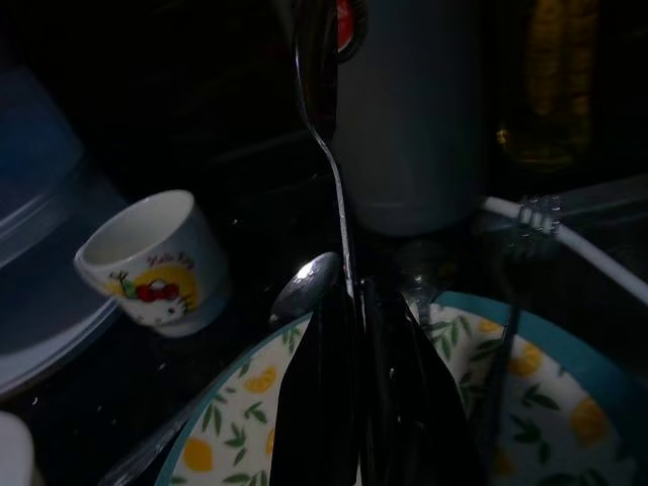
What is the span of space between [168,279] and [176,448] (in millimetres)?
110

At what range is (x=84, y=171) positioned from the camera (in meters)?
0.336

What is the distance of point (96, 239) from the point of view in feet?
0.967

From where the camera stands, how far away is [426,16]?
0.732 feet

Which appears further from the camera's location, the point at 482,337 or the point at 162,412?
the point at 162,412

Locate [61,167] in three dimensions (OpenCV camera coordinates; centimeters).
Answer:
(-21.1, -5.9, 32.6)

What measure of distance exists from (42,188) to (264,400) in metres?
0.239

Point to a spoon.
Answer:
[326,152]

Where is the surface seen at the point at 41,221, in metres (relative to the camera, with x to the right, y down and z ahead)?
(-0.204, -0.014, 0.292)

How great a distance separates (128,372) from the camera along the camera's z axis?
0.301 metres

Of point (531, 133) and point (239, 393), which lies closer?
point (239, 393)

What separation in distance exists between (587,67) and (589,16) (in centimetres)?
3.4

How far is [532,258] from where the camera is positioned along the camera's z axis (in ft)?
0.963

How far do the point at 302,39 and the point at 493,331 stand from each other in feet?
0.525

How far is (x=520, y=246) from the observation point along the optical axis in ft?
0.984

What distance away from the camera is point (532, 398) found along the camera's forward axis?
0.171 meters

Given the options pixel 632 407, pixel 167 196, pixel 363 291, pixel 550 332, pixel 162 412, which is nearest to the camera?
pixel 363 291

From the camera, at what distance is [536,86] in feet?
0.966
